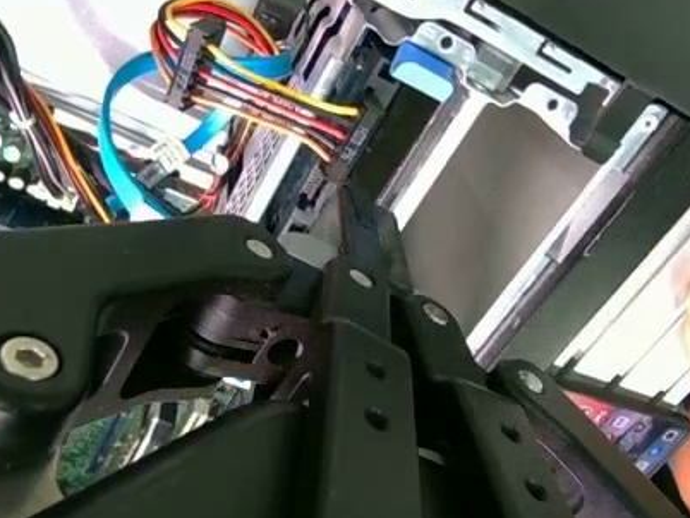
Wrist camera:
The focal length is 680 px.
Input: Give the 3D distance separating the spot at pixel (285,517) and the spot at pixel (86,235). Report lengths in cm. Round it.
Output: 5
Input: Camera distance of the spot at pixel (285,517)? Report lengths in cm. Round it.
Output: 7
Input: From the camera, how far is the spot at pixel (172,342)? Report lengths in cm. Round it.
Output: 11
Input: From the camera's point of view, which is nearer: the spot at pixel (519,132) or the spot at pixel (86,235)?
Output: spot at pixel (86,235)
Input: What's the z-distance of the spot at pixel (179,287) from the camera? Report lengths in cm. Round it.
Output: 10
